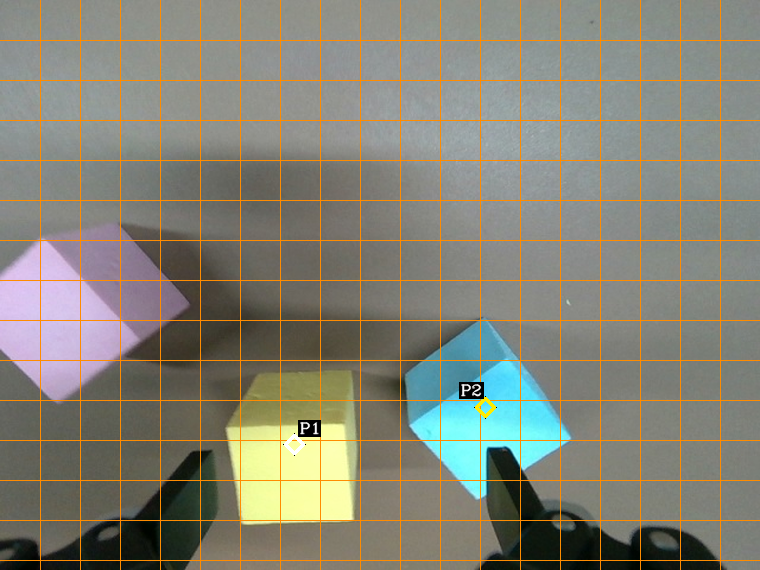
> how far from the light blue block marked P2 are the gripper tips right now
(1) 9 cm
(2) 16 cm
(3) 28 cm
1
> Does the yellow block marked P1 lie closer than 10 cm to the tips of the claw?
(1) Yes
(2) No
1
